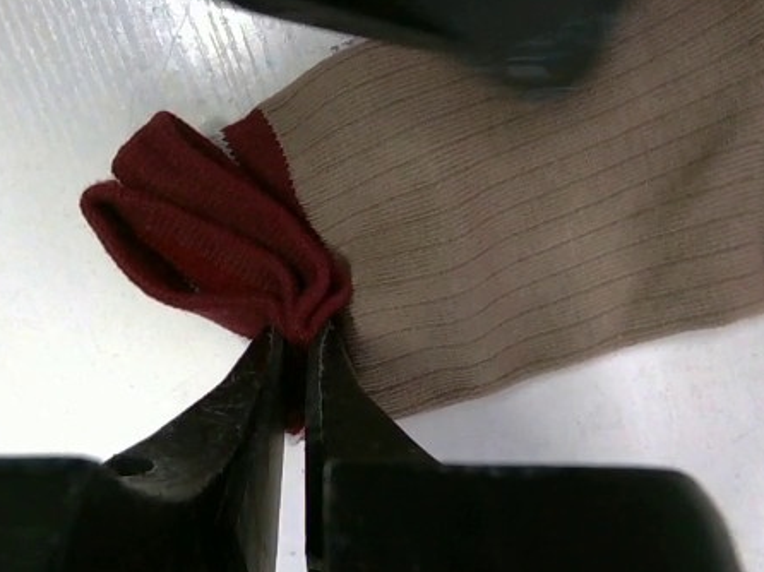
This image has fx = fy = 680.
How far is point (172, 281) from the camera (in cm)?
15.4
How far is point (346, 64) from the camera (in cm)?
14.2
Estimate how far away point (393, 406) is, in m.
0.16
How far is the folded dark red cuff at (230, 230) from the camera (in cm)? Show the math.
True span ≈ 4.1 cm
Edge pixels: (136, 282), (295, 195)
Span in the image = √((295 - 136)² + (282 - 195)²) = 181 px
Depth = focal length · true span / span in the image = 680 · 4.1 / 181 = 15.4 cm
